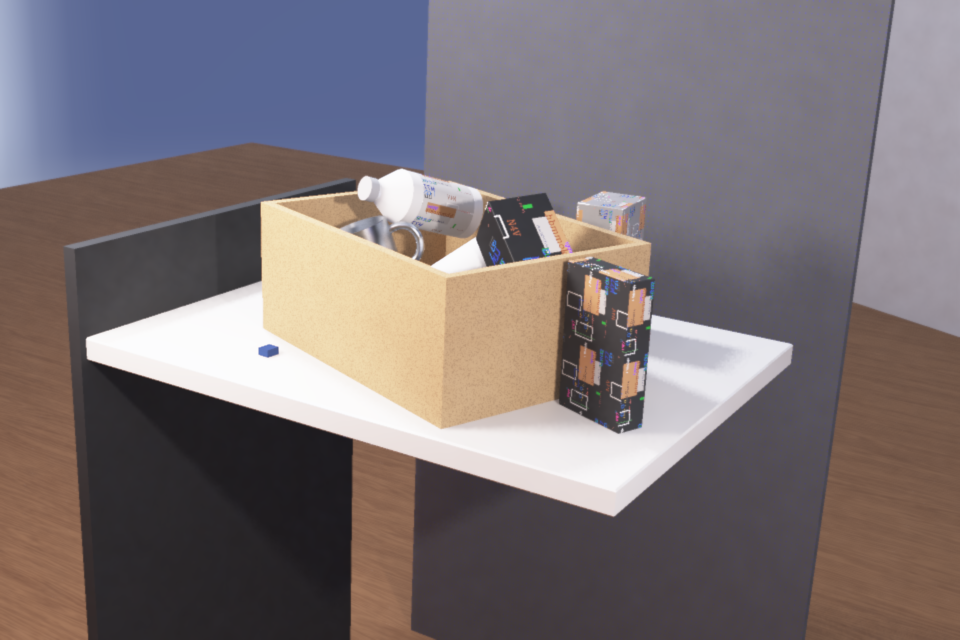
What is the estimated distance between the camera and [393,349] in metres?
1.38

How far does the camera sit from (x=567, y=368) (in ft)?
4.56

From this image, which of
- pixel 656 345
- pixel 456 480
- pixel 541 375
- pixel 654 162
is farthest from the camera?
pixel 456 480

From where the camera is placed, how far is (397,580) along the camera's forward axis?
104.79 inches

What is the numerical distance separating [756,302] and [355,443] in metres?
1.65

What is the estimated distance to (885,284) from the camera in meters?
4.71

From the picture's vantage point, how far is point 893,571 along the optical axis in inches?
109.96

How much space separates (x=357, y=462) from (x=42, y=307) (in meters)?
1.71

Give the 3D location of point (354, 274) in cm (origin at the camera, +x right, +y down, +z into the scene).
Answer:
(-14.5, -5.2, 142.1)

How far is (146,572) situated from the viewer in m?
1.74

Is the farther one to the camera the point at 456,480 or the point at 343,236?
the point at 456,480

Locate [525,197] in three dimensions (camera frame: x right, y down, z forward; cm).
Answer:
(5.3, -14.4, 144.9)

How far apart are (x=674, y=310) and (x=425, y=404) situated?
76.4 cm

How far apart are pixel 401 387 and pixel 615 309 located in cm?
25.7

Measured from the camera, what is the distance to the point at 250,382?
143.8cm

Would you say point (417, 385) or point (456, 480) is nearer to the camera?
point (417, 385)

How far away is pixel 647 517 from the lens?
6.970 ft
